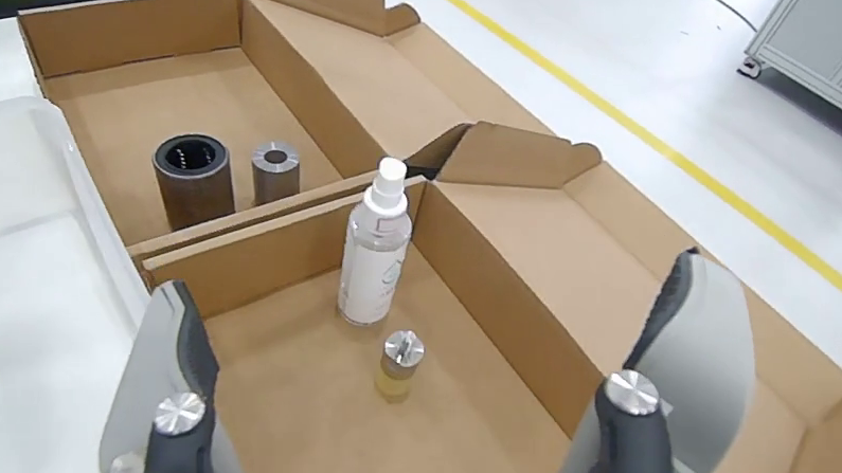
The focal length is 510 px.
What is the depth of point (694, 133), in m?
2.032
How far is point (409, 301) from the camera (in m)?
0.403
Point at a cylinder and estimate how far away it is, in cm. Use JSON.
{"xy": [192, 164], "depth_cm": 38.2}
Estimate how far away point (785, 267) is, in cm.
156.4
